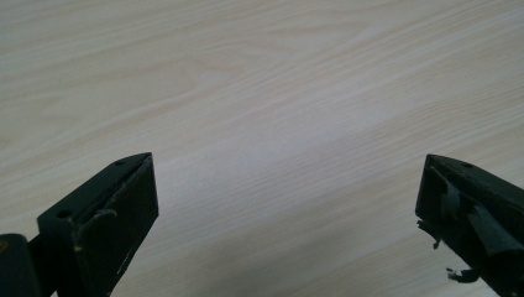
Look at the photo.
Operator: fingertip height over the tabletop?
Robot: 0.033m
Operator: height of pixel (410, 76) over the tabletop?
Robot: 0.000m
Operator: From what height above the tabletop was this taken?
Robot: 0.138m
